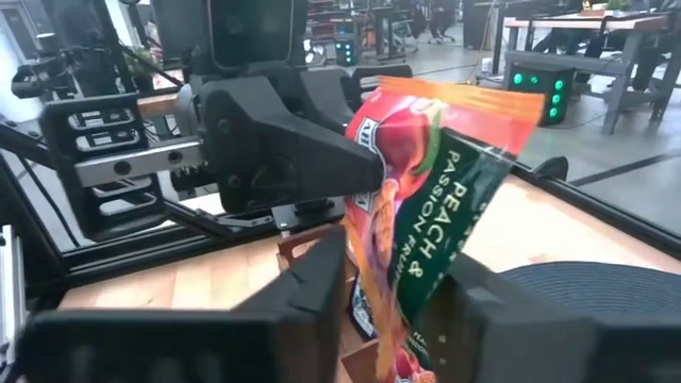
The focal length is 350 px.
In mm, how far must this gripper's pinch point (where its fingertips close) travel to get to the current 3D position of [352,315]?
266

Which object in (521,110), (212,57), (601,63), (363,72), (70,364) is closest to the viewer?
(70,364)

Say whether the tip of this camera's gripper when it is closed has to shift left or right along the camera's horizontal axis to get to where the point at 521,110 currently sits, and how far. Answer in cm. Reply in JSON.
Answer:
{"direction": "right", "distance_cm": 2.7}

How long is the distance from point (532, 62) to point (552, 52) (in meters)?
0.243

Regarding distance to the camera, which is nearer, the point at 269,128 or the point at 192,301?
the point at 269,128

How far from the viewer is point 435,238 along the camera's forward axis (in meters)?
0.081

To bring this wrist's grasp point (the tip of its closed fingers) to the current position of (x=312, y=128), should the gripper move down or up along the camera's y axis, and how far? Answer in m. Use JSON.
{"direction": "up", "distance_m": 0.043}

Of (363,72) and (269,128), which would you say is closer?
(269,128)

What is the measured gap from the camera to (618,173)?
223.6 cm

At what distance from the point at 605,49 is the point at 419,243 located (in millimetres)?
3916

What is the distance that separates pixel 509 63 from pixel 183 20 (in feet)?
12.317

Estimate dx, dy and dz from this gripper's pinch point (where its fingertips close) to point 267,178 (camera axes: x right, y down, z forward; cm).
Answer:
(-4.3, -2.4, 4.6)

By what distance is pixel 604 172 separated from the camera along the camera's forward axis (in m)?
2.264

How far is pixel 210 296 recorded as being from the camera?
1.401 ft

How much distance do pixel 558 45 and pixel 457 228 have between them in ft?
12.807

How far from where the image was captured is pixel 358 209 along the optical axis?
122 millimetres

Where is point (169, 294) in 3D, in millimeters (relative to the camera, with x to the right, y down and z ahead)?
(-216, 131, 436)

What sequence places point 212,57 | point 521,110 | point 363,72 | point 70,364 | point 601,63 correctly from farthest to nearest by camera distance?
point 601,63 → point 363,72 → point 212,57 → point 521,110 → point 70,364

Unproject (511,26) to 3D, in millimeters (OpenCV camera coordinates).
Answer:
(1690, -1629, 3361)

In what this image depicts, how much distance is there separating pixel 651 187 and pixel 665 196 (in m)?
0.101

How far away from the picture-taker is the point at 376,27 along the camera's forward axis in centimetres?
461.6

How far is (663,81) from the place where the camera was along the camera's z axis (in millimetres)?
2999

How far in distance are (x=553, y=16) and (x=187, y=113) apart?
3.702m

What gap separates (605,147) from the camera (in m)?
2.562

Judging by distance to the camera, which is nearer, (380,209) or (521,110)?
(521,110)

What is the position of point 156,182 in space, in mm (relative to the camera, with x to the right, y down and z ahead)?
(-85, -4, 160)

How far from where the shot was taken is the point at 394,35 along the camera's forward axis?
4.721 meters
